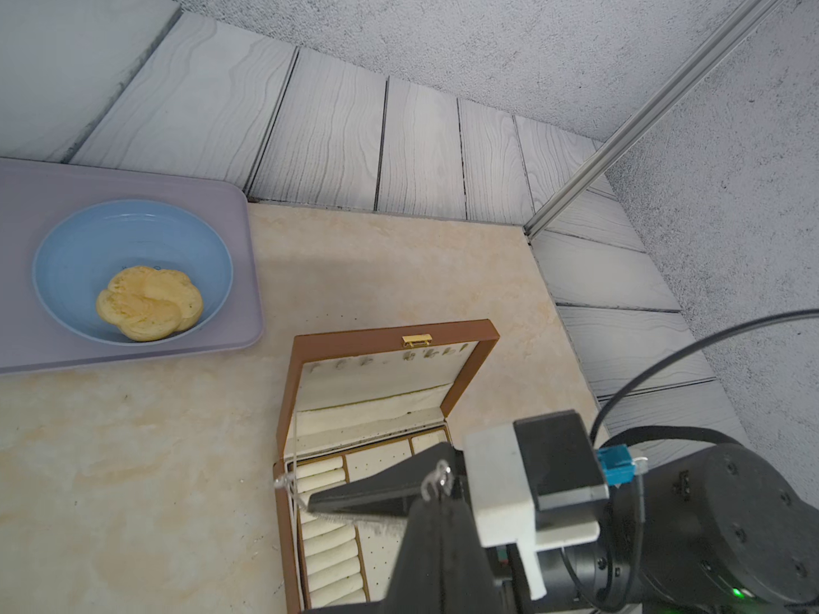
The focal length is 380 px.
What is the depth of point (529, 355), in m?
0.77
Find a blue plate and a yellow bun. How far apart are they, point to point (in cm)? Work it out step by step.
Blue plate: pixel (118, 234), depth ≈ 48.4 cm
Yellow bun: pixel (151, 302), depth ≈ 44.5 cm
Gap across the image ≈ 10.8 cm
Depth gap = 48.4 − 44.5 = 3.9 cm
Straight-line distance = √(gap across the image² + depth gap²) = √(10.8² + 3.9²) = 11.5 cm
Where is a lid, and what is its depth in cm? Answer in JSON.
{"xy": [376, 384], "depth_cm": 43.6}
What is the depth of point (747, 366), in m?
0.64
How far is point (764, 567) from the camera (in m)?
0.14
